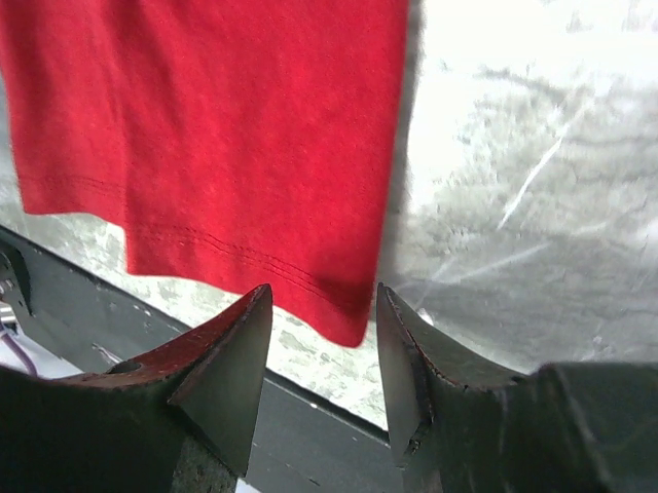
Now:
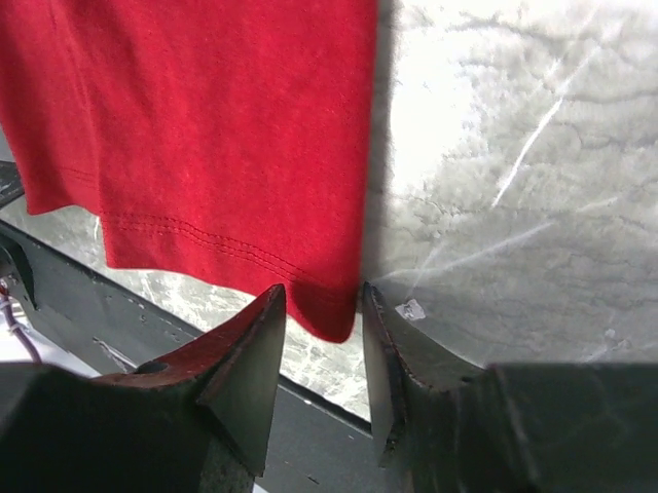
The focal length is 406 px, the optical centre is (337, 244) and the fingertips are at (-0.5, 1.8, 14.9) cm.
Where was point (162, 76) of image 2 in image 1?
[196, 99]
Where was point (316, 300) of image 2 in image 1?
[332, 307]
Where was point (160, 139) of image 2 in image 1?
[188, 155]
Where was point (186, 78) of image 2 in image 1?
[219, 102]
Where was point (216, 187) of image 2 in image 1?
[240, 202]
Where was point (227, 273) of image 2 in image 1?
[245, 282]
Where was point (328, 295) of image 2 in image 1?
[344, 303]
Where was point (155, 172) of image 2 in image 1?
[181, 185]
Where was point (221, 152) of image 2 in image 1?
[248, 170]
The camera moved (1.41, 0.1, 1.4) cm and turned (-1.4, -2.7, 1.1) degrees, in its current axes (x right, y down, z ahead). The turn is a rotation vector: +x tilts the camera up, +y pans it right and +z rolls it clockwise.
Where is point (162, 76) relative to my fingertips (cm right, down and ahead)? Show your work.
Match in image 1: (196, 99)
Lens distortion: small
Without the rotation = (196, 99) rotated by (1.4, 2.7, -1.1) degrees = (213, 93)
Disparity in x = 213 - 162 = 51 px
Pixels from centre = 213 - 337 = -124 px
Depth = (focal length * move right - pixels from centre * move ahead) / disparity = (406 * 1.41 - (-124) * 1.4) / 51 = (572.46 - (-173.6)) / 51 = 746.06 / 51 = 14.6 cm
Right of the camera = (x - centre x) * depth / focal length = (162 - 337) * 14.6 / 406 = -6.3 cm
Down from the camera = (y - centre y) * depth / focal length = (76 - 244) * 14.6 / 406 = -6.0 cm
Offset = (right, down, depth) - fingertips = (-6.3, -6.0, 14.6) - (-0.5, 1.8, 14.9) = (-5.8, -7.8, -0.3) cm
Would closing now pinch that exact spot? no
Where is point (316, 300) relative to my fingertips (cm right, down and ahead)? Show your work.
Match in image 1: (332, 307)
Lens distortion: small
Without the rotation = (332, 307) rotated by (1.4, 2.7, -1.1) degrees = (352, 297)
Disparity in x = 352 - 316 = 36 px
Pixels from centre = 352 - 337 = 15 px
Depth = (focal length * move right - pixels from centre * move ahead) / disparity = (406 * 1.41 - 15 * 1.4) / 36 = (572.46 - 21) / 36 = 551.46 / 36 = 15.3 cm
Right of the camera = (x - centre x) * depth / focal length = (316 - 337) * 15.3 / 406 = -0.8 cm
Down from the camera = (y - centre y) * depth / focal length = (300 - 244) * 15.3 / 406 = 2.1 cm
Offset = (right, down, depth) - fingertips = (-0.8, 2.1, 15.3) - (-0.5, 1.8, 14.9) = (-0.3, 0.3, 0.4) cm
Would closing now pinch that exact spot? yes
